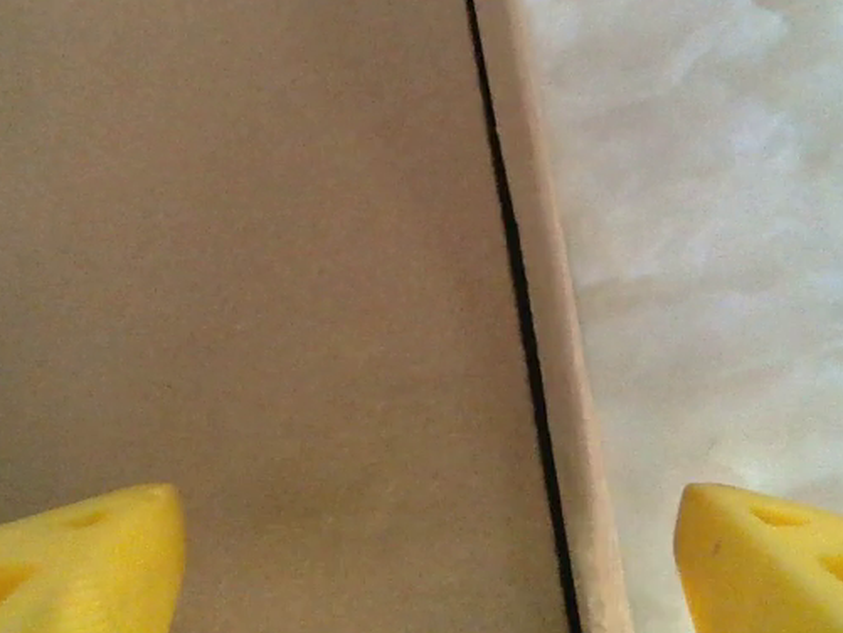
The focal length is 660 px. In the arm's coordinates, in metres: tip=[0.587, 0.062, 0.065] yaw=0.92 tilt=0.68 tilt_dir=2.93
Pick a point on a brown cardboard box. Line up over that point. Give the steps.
Brown cardboard box: pixel (226, 244)
Where the gripper would land: (467, 494)
Error right in the picture ≈ -0.045 m
Error up in the picture ≈ 0.045 m
Picture right, in the arm's axes = (cos(yaw), sin(yaw)) = (cos(0.92), sin(0.92)) = (0.606, 0.796)
Picture up, in the arm's axes = (-sin(yaw), cos(yaw)) = (-0.796, 0.606)
Move = error right · picture right + error up · picture up = -0.045 · (0.606, 0.796) + 0.045 · (-0.796, 0.606) = (-0.063, -0.009) m
Target = tip + move = (0.587, 0.062) + (-0.063, -0.009) = (0.524, 0.053) m
Distance to move = √((-0.063)² + (-0.009)²) = 0.064 m
Lined up before moving (within 0.02 m)? 0.064 ≥ 0.02, so no
